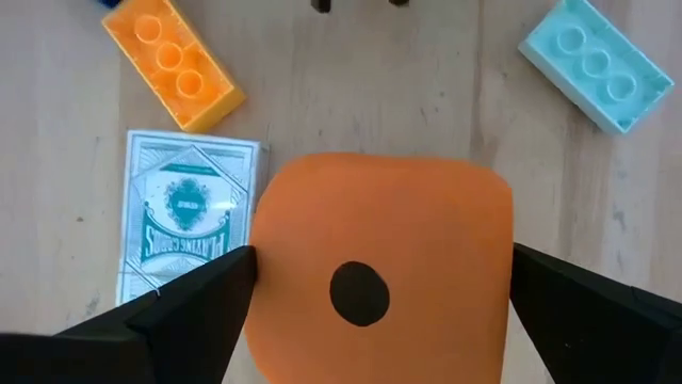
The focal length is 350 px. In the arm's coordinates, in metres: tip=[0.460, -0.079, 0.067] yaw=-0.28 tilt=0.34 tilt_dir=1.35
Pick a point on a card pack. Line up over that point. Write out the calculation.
Card pack: at (191, 213)
Spot straight below the gripper: (375, 255)
Error right in the image ≈ -0.085 m
Error up in the image ≈ 0.010 m
Image right, in the arm's axes = (cos(yaw), sin(yaw)) = (cos(-0.28), sin(-0.28)) = (0.961, -0.276)
Image up, in the arm's axes = (-sin(yaw), cos(yaw)) = (0.276, 0.961)
Move = error right × image right + error up × image up = -0.085 × (0.961, -0.276) + 0.010 × (0.276, 0.961) = (-0.079, 0.033) m
New position = tip + move = (0.460, -0.079) + (-0.079, 0.033) = (0.381, -0.046) m
Distance to move = √((-0.079)² + 0.033²) = 0.086 m
Lined up before the move (within 0.02 m)? 0.086 ≥ 0.02, so no
